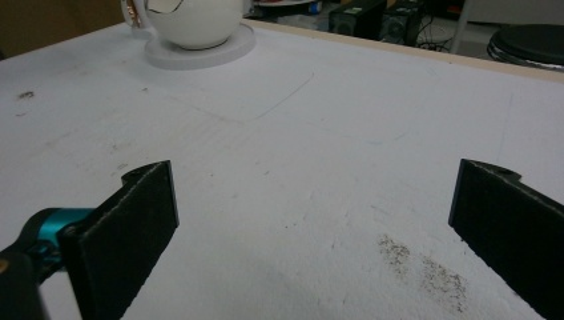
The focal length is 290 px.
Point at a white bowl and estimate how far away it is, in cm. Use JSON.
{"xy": [196, 23], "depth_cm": 36.3}
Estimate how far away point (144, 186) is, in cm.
7.6
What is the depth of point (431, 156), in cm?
23.4
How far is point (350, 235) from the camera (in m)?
0.184
